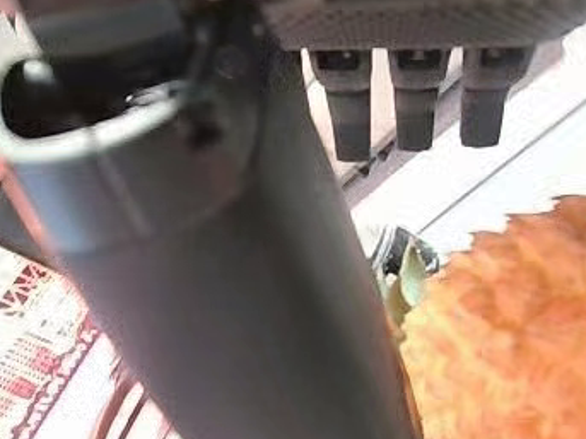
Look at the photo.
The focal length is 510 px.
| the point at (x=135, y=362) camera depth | 3.2 in |
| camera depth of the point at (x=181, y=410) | 3.3 in |
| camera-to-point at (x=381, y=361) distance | 3.6 in |
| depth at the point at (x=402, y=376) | 3.9 in |
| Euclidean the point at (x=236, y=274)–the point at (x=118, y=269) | 0.5 in |
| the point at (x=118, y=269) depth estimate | 2.6 in |
